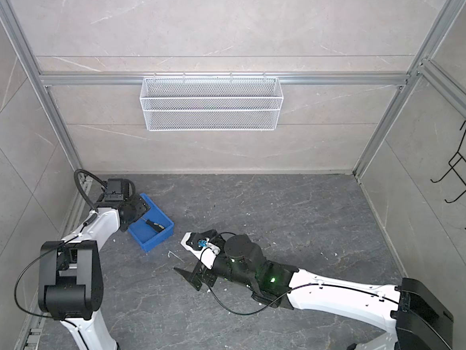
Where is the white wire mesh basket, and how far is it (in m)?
(162, 108), 1.026 m
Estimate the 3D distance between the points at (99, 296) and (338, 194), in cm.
98.3
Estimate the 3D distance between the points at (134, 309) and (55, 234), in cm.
46.0
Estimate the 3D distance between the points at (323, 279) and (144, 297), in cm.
56.7
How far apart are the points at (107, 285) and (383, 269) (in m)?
0.900
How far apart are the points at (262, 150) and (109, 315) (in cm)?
81.7
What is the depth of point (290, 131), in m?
1.113
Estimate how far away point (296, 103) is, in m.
1.020
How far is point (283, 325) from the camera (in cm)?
84.4
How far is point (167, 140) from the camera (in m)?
1.150
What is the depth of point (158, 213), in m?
1.022
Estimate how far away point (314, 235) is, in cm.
104.3
